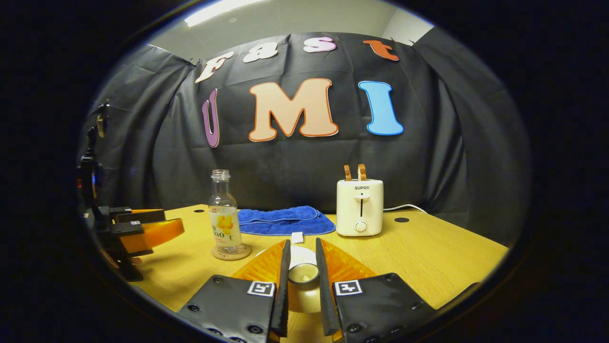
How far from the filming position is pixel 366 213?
343mm

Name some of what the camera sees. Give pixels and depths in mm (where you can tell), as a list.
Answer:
- toaster (359,206): 349 mm
- blue towel (281,220): 466 mm
- teacup lid (303,274)

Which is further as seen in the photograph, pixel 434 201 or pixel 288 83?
pixel 288 83

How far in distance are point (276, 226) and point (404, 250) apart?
34.5 centimetres

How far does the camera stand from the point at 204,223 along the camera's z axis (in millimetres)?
443

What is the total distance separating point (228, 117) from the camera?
2.121 ft

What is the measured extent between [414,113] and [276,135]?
688 millimetres

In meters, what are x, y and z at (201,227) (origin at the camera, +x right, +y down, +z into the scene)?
(-0.349, 0.198, 0.397)

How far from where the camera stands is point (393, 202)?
57.6 cm

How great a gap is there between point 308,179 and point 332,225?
0.849 feet

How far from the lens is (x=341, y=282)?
0.208 feet

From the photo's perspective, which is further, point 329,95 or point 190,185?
point 190,185

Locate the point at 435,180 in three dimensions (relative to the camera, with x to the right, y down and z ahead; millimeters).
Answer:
(607, 28, 516)

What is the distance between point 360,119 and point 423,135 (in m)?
0.327

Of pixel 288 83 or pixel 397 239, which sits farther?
pixel 288 83

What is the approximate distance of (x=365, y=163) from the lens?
59.7cm

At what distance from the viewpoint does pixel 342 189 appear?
37.1 cm

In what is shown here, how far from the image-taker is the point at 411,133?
1.805ft
